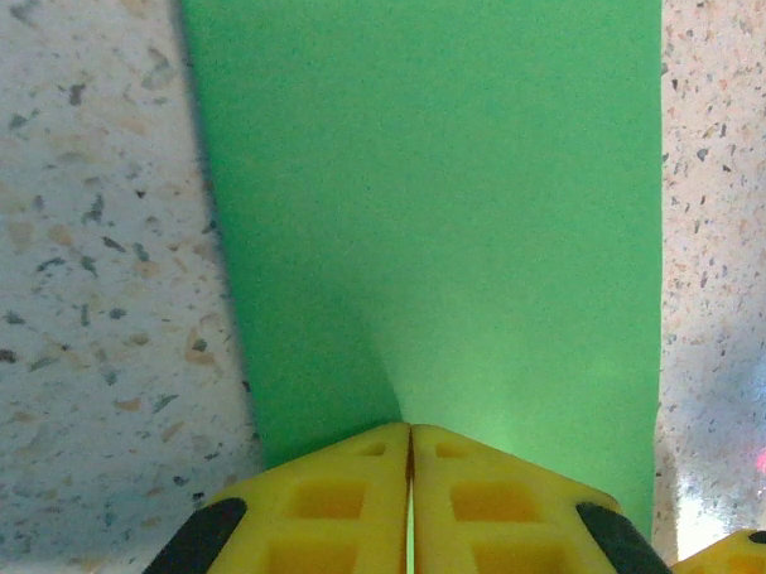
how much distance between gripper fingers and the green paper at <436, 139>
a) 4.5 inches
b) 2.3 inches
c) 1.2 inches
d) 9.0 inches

b

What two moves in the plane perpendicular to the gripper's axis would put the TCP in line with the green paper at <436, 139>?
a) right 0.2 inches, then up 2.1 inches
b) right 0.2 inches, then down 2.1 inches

a

